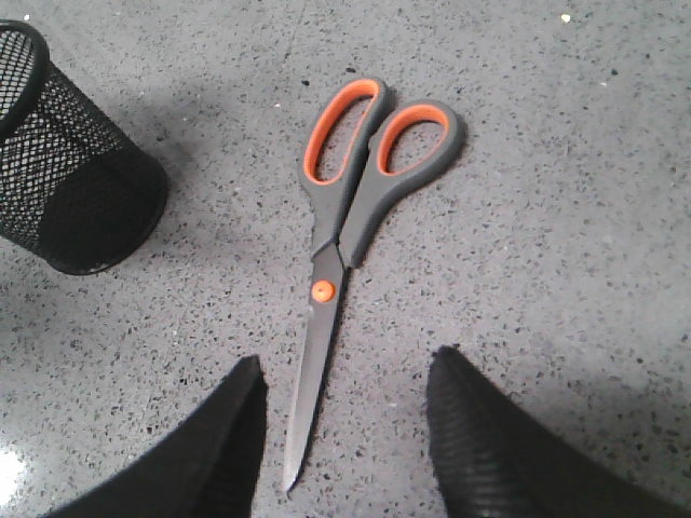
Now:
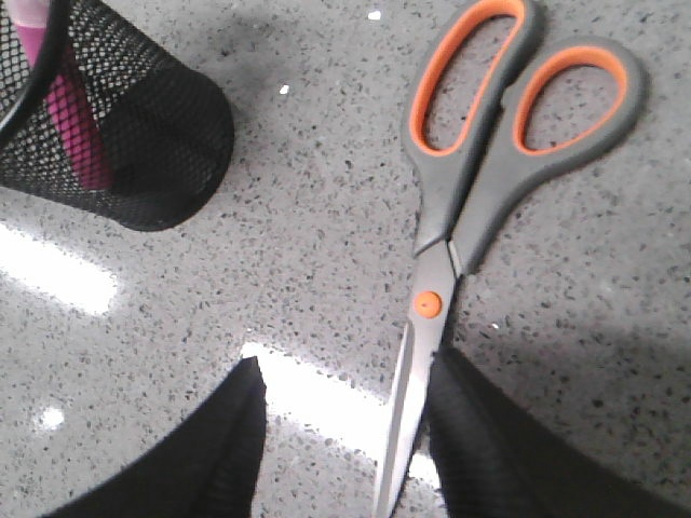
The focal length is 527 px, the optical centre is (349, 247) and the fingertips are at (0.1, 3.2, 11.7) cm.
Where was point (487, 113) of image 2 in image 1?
[359, 153]
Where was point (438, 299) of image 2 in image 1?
[332, 286]
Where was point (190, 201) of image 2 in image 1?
[125, 245]
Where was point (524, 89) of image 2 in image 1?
[382, 134]
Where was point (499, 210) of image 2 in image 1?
[372, 216]
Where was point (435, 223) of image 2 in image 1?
[326, 231]
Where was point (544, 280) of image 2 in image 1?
[410, 263]
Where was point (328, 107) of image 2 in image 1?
[243, 167]
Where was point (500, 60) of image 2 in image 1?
[365, 119]
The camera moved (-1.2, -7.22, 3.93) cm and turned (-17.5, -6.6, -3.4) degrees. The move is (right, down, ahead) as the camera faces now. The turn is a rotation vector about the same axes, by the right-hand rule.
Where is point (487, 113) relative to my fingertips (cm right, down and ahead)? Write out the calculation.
Same point in image 1: (359, 153)
Lens distortion: small
With the camera's turn undone = (359, 153) rotated by (17.5, 6.6, 3.4) degrees = (437, -28)
Disparity in y = -28 - 113 = -141 px
Pixels from centre = -28 - 247 = -275 px
Depth = (focal length · move down - pixels from centre · move ahead) / disparity = (527 · (-7.22) - (-275) · 3.93) / (-141) = (-3804.94 - (-1080.75)) / (-141) = -2724.19 / (-141) = 19.3 cm
Right of the camera = (x - centre x) · depth / focal length = (487 - 349) · 19.3 / 527 = 5.1 cm
Down from the camera = (y - centre y) · depth / focal length = (113 - 247) · 19.3 / 527 = -4.9 cm
Offset = (right, down, depth) - fingertips = (5.1, -4.9, 19.3) - (0.1, 3.2, 11.7) = (5.0, -8.1, 7.6) cm
Between the fingers? no
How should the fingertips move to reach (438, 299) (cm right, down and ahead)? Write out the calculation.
Same point in image 1: (332, 286)
Lens distortion: small
With the camera's turn undone = (332, 286) rotated by (17.5, 6.6, 3.4) degrees = (396, 123)
Disparity in y = 123 - 299 = -176 px
Pixels from centre = 123 - 247 = -124 px
Depth = (focal length · move down - pixels from centre · move ahead) / disparity = (527 · (-7.22) - (-124) · 3.93) / (-176) = (-3804.94 - (-487.32)) / (-176) = -3317.62 / (-176) = 18.9 cm
Right of the camera = (x - centre x) · depth / focal length = (438 - 349) · 18.9 / 527 = 3.2 cm
Down from the camera = (y - centre y) · depth / focal length = (299 - 247) · 18.9 / 527 = 1.9 cm
Offset = (right, down, depth) - fingertips = (3.2, 1.9, 18.9) - (0.1, 3.2, 11.7) = (3.1, -1.3, 7.2) cm
Between the fingers? no
